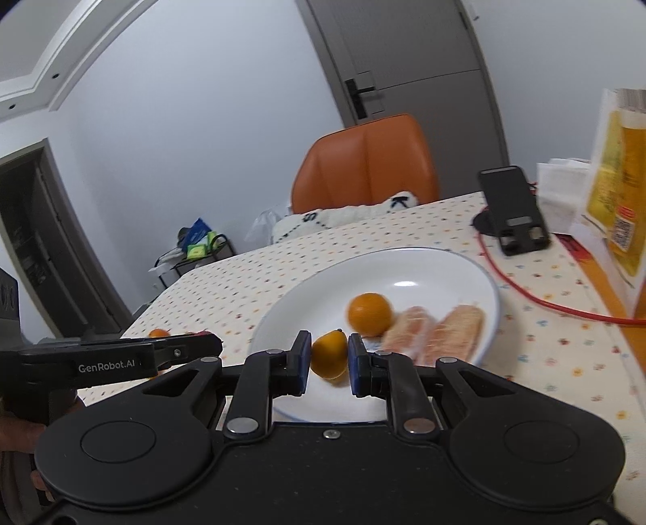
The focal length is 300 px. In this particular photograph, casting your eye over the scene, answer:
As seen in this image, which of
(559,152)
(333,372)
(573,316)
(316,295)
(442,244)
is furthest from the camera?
(559,152)

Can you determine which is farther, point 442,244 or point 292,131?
point 292,131

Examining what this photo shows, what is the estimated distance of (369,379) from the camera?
9.8 centimetres

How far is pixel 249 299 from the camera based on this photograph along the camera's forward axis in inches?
16.50

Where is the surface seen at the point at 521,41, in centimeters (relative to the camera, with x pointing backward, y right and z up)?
(-75.4, 74.6, 89.1)

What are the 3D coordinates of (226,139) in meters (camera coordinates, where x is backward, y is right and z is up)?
(-1.682, -0.659, 0.793)

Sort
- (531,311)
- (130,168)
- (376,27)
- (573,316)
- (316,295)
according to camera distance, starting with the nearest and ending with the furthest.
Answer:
(573,316), (531,311), (316,295), (376,27), (130,168)

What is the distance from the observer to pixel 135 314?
7.959ft

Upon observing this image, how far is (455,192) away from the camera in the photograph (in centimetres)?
163.2

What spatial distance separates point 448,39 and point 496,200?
1.510 metres

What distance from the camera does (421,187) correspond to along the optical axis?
66.2cm

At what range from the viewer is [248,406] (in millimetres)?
64

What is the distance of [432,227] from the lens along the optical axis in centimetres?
40.5

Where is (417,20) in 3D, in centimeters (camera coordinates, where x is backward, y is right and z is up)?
(-116.9, 45.5, 132.3)

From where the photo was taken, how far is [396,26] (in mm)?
1208

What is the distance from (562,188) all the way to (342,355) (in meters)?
0.309

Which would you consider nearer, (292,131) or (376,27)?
(376,27)

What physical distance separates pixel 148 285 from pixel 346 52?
2.448 metres

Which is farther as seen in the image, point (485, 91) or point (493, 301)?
point (485, 91)

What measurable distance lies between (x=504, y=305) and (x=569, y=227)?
0.146 metres

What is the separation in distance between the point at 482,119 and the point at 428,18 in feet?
2.143

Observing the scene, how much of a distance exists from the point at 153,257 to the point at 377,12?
2.407 m

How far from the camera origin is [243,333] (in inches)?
13.56
